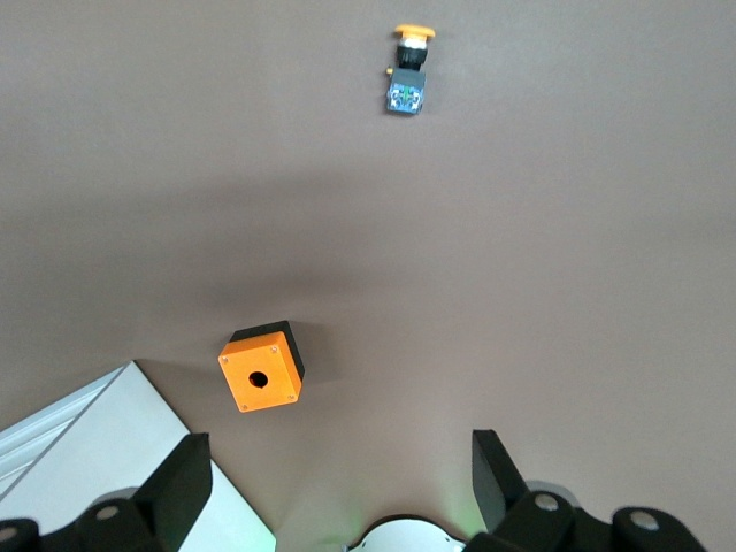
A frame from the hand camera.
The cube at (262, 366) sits 49.7cm from the camera.
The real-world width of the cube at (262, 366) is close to 8.8cm.
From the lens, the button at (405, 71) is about 42.5cm away.
